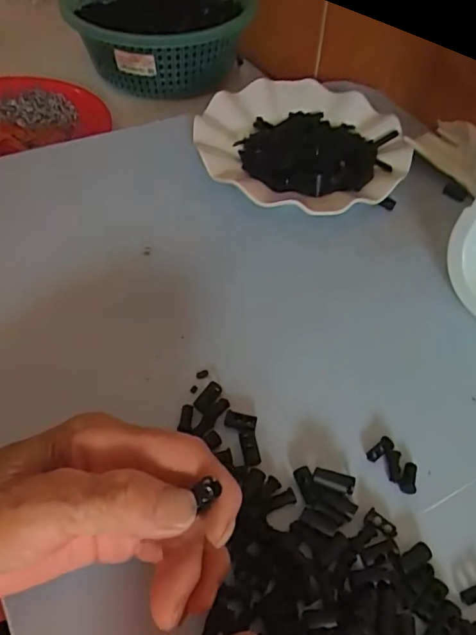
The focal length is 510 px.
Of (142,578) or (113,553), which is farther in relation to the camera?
(142,578)

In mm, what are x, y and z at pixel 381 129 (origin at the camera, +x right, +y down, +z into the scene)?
(126, -165, 447)

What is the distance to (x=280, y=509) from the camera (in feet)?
0.85

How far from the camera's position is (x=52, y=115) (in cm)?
60.0

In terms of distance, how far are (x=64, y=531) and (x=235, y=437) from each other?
12.4 cm

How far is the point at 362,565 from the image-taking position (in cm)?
24.5

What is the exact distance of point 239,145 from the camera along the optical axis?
0.42 meters

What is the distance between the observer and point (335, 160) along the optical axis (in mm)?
429

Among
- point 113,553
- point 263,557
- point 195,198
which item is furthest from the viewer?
point 195,198

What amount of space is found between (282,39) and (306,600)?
64.1cm

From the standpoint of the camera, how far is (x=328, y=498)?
0.26 meters

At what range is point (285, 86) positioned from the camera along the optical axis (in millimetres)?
491

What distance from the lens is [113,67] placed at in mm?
638

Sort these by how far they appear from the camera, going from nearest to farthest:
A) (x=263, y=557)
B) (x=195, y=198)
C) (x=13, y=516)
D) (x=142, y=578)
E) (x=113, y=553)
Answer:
1. (x=13, y=516)
2. (x=113, y=553)
3. (x=263, y=557)
4. (x=142, y=578)
5. (x=195, y=198)

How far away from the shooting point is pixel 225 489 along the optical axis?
19.3cm

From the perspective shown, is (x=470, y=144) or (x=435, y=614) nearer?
(x=435, y=614)

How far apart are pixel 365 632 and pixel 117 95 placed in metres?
0.66

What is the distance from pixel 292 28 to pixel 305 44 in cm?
5.1

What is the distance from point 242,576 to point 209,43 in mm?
517

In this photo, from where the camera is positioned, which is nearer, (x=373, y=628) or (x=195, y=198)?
(x=373, y=628)

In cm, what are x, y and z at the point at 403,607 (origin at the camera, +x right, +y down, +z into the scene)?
(7.5, 13.2, 23.2)

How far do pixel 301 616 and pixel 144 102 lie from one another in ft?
1.97

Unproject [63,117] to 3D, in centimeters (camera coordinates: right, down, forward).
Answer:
(-20.5, -23.6, 60.0)
